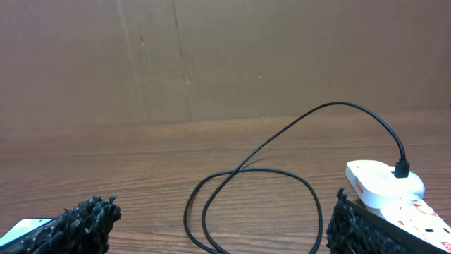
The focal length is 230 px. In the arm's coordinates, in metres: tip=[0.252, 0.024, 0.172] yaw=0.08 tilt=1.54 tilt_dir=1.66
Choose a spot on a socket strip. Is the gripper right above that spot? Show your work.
Socket strip: pixel (384, 185)
Where the gripper would land: below the image
Offset right in the image ~ 0.183 m
Offset up in the image ~ 0.149 m
Image right, in the arm's axes = (cos(yaw), sin(yaw)) = (cos(0.08), sin(0.08)) = (0.997, 0.080)
Image up, in the arm's axes = (-sin(yaw), cos(yaw)) = (-0.080, 0.997)
Move = offset right * image right + offset up * image up = 0.183 * (0.997, 0.080) + 0.149 * (-0.080, 0.997) = (0.171, 0.163) m
Goal = tip + move = (0.252, 0.024) + (0.171, 0.163) = (0.423, 0.187) m
Distance to move = sqrt(0.171**2 + 0.163**2) = 0.236 m
Lined up (within 0.02 m)? 0.236 >= 0.02, so no
